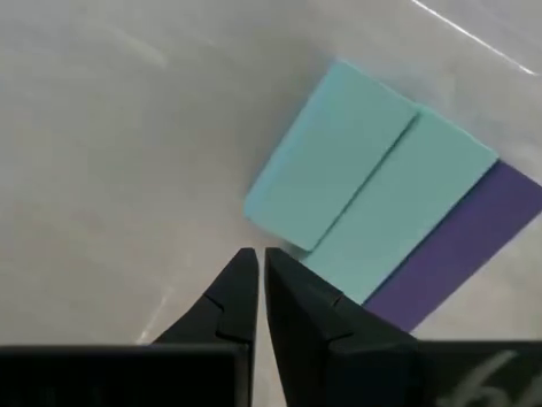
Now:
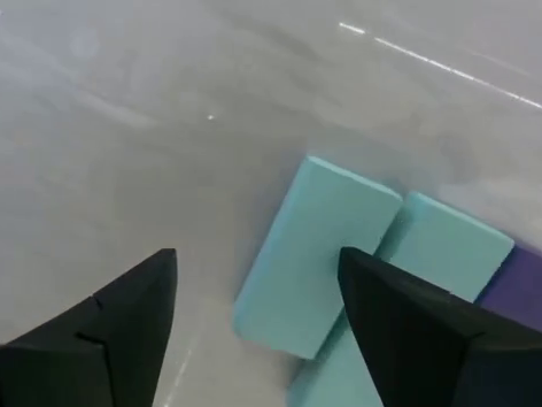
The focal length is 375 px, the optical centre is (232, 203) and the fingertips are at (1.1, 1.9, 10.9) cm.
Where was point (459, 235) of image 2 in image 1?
[453, 143]
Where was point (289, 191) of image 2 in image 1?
[316, 90]
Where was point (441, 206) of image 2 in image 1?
[442, 115]
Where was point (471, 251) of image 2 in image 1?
[459, 160]
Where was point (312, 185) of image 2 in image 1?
[338, 88]
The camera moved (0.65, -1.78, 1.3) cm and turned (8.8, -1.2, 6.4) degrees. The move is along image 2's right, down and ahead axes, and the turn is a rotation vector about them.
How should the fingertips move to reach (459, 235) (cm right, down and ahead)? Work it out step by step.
Match in image 1: (453, 143)
Lens distortion: small
With the camera's turn undone = (453, 143) rotated by (-8.8, 1.2, -6.4) degrees = (455, 176)
Shift in y = 176 − 235 = -59 px
Pixels from centre = 176 − 203 = -27 px
Depth = (focal length × move down − pixels from centre × move ahead) / shift = (375 × (-1.78) − (-27) × 1.3) / (-59) = (-667.5 − (-35.1)) / (-59) = -632.4 / (-59) = 10.7 cm
Right of the camera = (x − centre x) × depth / focal length = (459 − 232) × 10.7 / 375 = 6.5 cm
Down from the camera = (y − centre y) × depth / focal length = (235 − 203) × 10.7 / 375 = 0.9 cm
From the fingertips = (right, down, depth) − fingertips = (6.5, 0.9, 10.7) − (1.1, 1.9, 10.9) = (5.4, -1.0, -0.2) cm
Between the fingers? no
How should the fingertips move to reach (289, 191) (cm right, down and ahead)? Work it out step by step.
Match in image 1: (316, 90)
Lens distortion: small
With the camera's turn undone = (316, 90) rotated by (-8.8, 1.2, -6.4) degrees = (312, 141)
Shift in y = 141 − 191 = -50 px
Pixels from centre = 141 − 203 = -62 px
Depth = (focal length × move down − pixels from centre × move ahead) / shift = (375 × (-1.78) − (-62) × 1.3) / (-50) = (-667.5 − (-80.6)) / (-50) = -586.9 / (-50) = 11.7 cm
Right of the camera = (x − centre x) × depth / focal length = (289 − 232) × 11.7 / 375 = 1.8 cm
Down from the camera = (y − centre y) × depth / focal length = (191 − 203) × 11.7 / 375 = -0.4 cm
From the fingertips = (right, down, depth) − fingertips = (1.8, -0.4, 11.7) − (1.1, 1.9, 10.9) = (0.7, -2.3, 0.8) cm
Between the fingers? no
